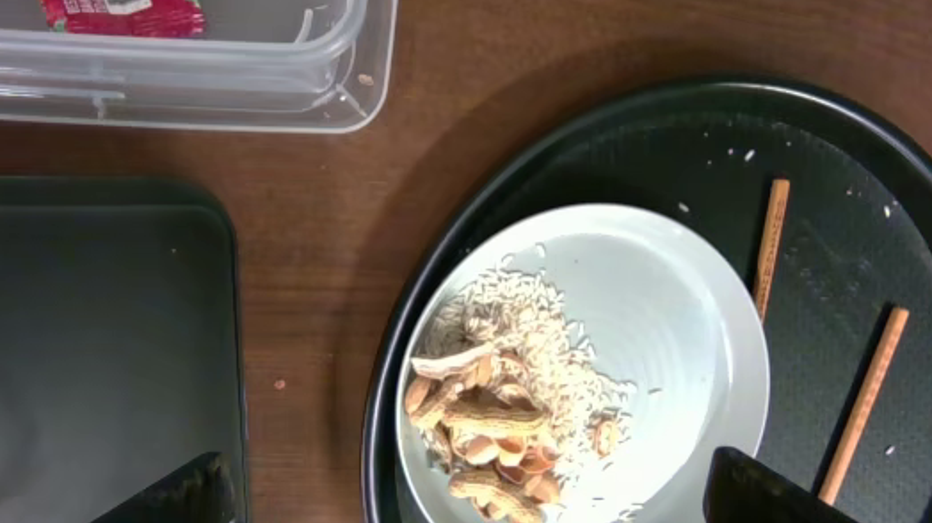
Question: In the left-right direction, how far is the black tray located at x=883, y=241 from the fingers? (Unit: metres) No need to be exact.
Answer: right 0.23 m

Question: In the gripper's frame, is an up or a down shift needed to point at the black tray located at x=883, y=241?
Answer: down

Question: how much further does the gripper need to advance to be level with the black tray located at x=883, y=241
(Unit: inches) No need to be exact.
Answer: 9 in

